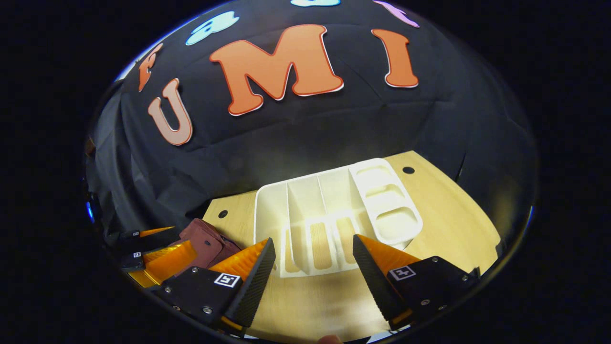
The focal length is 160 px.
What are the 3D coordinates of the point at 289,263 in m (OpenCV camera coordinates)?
(-0.045, 0.264, 0.351)

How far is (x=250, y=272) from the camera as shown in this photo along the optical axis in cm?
8.1

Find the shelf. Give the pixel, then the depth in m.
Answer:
(333,215), 0.458 m

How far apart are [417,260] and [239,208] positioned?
0.665m

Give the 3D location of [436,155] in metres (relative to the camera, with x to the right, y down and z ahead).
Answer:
(0.698, -0.129, 0.604)

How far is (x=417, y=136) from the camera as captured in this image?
54.1cm

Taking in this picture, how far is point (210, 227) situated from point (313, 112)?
0.538 m

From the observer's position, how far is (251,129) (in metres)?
0.458

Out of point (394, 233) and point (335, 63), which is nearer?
point (394, 233)

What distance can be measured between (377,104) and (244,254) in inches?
21.03

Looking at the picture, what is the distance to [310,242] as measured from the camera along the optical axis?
395 mm

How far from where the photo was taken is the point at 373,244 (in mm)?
113

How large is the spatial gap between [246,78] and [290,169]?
0.421m

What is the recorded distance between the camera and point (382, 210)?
0.875 ft

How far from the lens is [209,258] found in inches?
12.77

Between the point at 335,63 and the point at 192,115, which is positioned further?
the point at 192,115

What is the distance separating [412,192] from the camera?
442mm

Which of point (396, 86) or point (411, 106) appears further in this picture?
point (411, 106)
